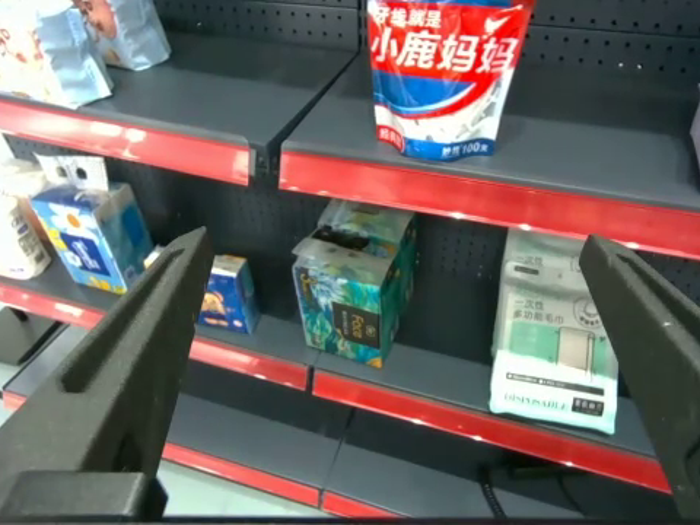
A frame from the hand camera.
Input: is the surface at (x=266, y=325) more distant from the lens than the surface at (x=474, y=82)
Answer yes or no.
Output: yes
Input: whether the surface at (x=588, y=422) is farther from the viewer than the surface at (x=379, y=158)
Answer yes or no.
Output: yes
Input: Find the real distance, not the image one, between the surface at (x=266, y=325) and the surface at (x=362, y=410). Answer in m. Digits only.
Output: 0.363
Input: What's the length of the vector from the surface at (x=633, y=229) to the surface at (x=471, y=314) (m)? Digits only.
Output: 0.402
